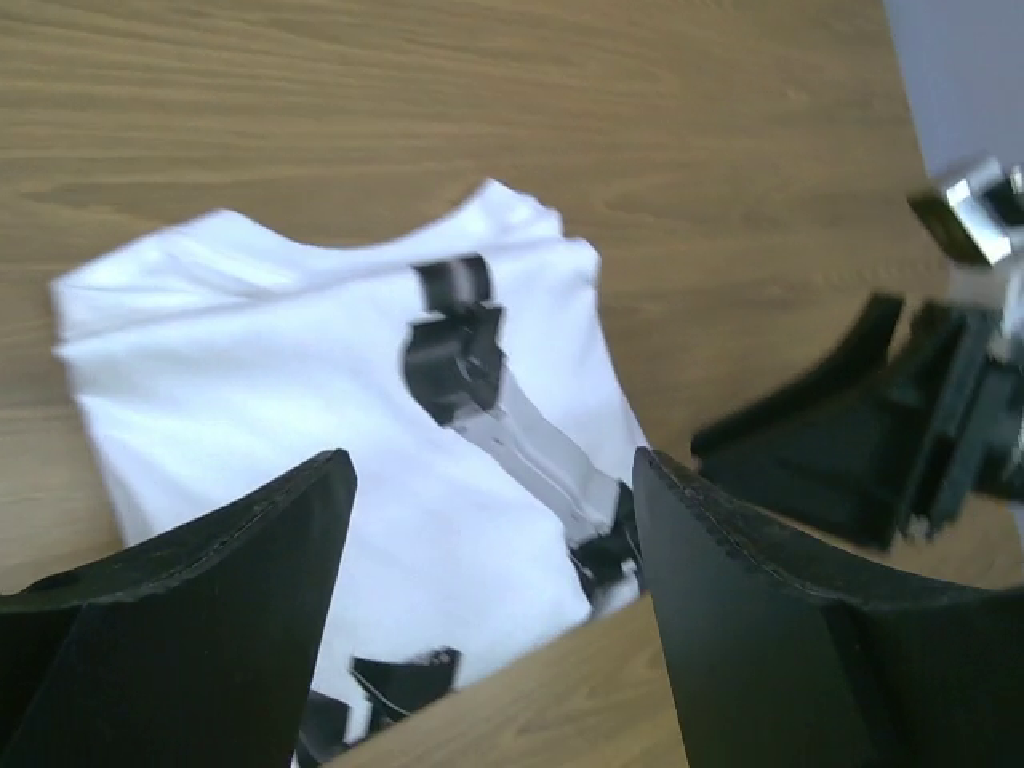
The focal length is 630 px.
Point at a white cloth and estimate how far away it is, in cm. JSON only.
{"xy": [229, 351], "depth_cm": 24.9}
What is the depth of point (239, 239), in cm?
27.5
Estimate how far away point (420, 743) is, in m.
0.289
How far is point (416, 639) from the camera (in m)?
0.266
